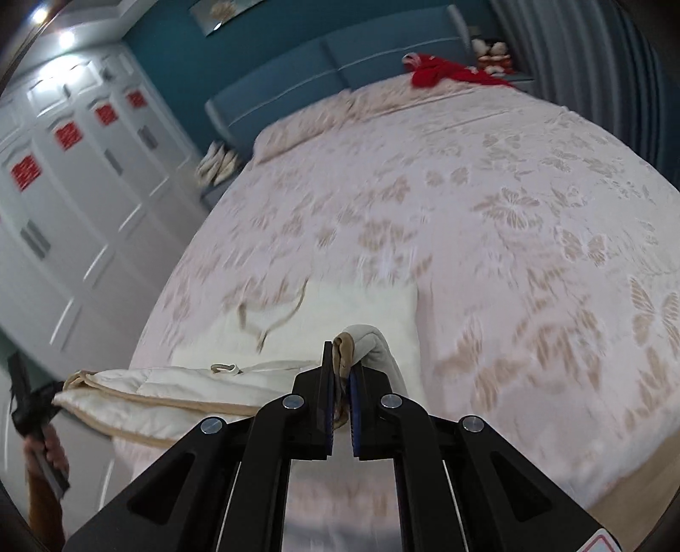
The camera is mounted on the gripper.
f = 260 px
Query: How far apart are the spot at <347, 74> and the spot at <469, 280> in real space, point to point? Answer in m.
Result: 1.698 m
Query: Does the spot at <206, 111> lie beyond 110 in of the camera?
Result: No
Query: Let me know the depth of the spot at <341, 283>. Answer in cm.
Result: 46.3 cm
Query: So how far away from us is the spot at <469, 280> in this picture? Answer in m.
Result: 0.356 m
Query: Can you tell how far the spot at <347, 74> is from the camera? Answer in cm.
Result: 133.1 cm
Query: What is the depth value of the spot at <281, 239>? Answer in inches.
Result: 26.3 in
